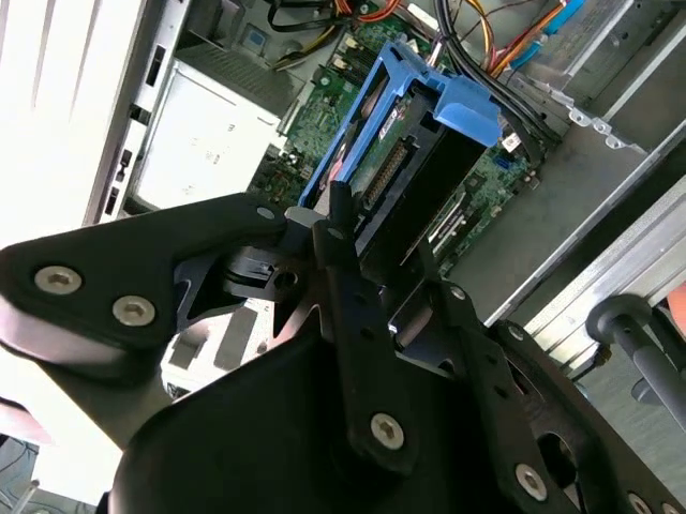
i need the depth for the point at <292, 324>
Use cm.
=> It's roughly 10.5 cm from the lens.
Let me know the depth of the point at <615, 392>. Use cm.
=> 183.3 cm or so.
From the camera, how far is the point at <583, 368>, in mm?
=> The depth is 617 mm.
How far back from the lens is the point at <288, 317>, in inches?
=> Looks like 4.3 in.
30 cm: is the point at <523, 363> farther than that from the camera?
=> Nope.
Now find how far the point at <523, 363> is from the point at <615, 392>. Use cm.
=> It comes to 215.0 cm.
